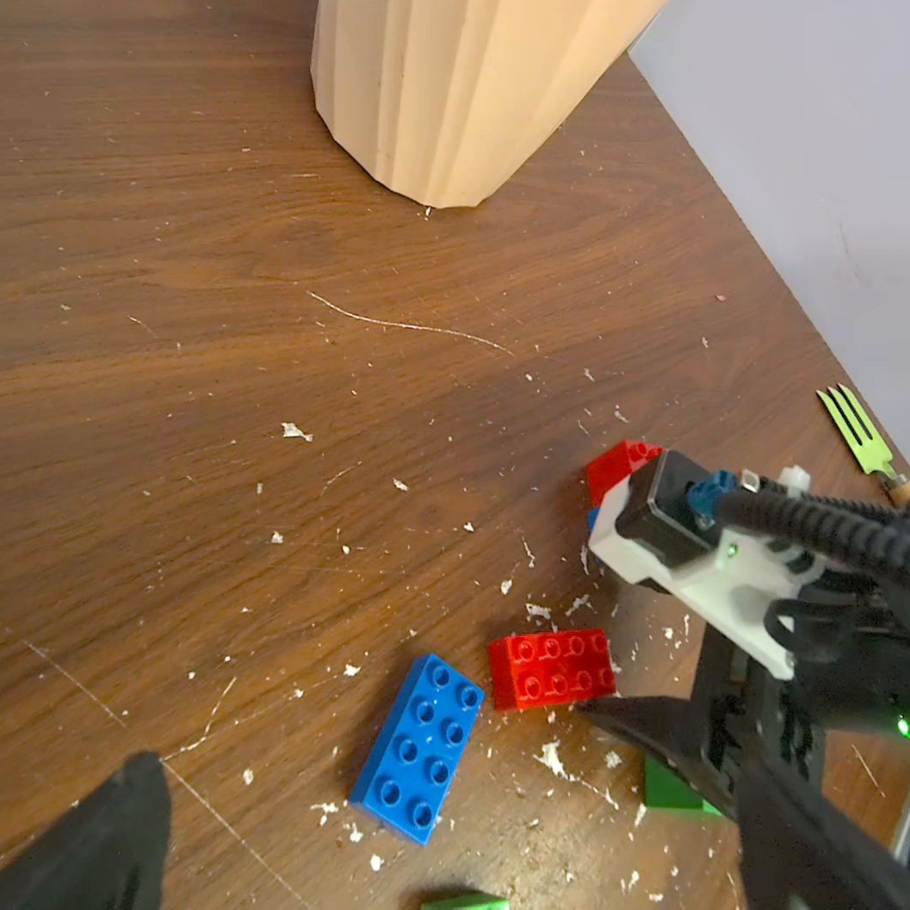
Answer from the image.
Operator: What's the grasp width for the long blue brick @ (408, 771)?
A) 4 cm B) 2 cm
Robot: A
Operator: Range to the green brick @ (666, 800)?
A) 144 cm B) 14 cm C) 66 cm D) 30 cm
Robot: D
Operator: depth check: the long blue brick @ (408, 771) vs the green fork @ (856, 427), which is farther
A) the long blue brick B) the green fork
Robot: B
